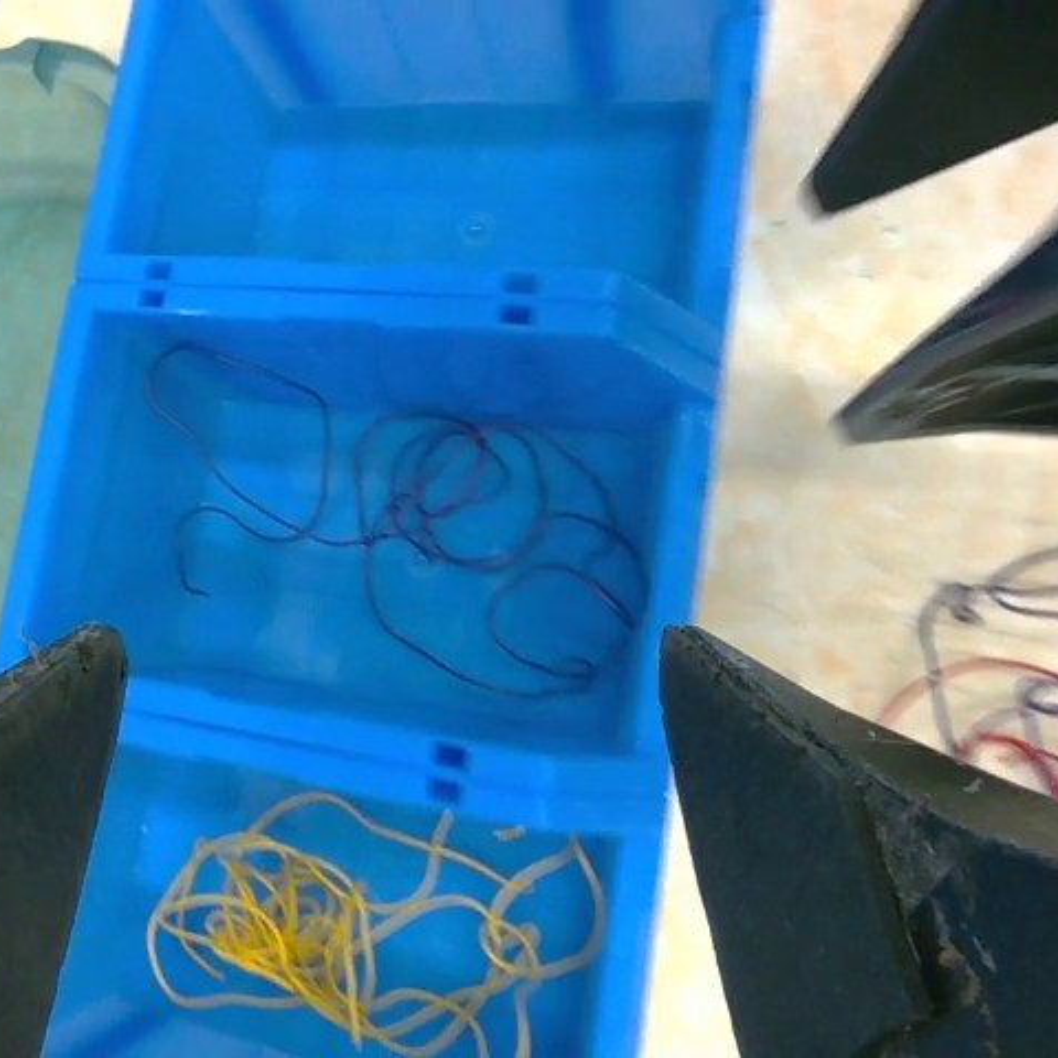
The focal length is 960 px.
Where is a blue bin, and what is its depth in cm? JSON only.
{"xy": [369, 144], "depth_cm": 45.9}
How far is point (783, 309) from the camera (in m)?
0.394
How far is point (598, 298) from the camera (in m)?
0.301
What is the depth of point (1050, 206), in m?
0.371
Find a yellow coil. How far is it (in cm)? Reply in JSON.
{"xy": [292, 924], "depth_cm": 36.2}
